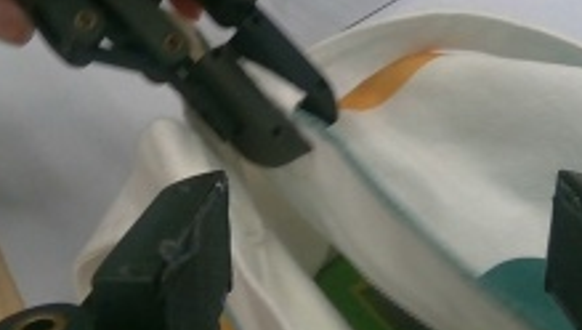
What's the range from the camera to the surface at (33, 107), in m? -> 0.379
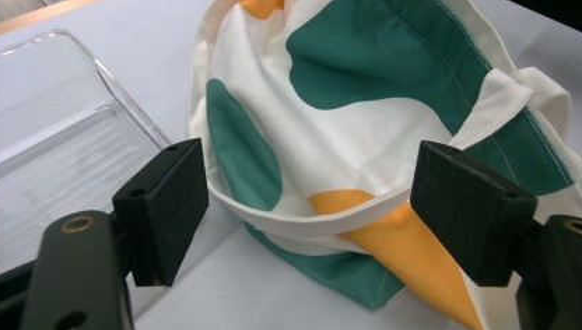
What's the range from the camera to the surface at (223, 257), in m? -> 0.212
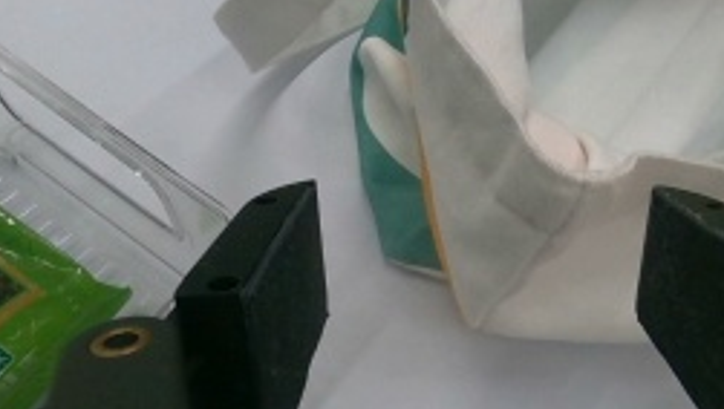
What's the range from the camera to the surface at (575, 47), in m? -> 0.317
